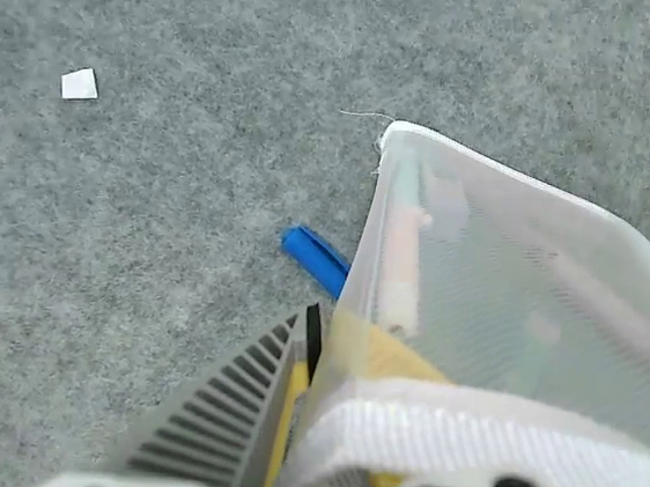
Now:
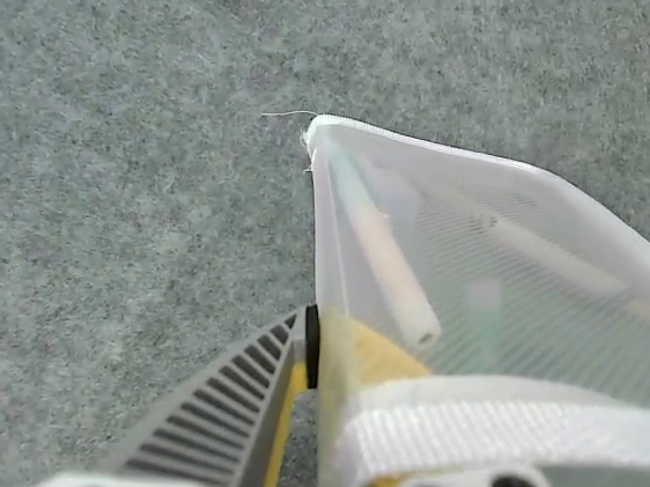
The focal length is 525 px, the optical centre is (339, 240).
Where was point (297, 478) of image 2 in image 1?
hidden
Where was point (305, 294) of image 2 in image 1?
hidden
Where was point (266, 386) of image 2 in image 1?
on the gripper
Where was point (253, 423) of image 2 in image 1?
on the gripper
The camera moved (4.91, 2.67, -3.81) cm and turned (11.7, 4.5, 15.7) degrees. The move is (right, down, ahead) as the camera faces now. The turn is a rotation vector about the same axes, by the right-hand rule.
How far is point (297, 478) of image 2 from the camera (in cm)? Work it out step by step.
Match in image 1: hidden, so can't triangulate
Depth by eye ≈ 27.7 cm
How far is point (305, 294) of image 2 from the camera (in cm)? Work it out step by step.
Match in image 1: hidden, so can't triangulate
Depth by eye ≈ 27.7 cm
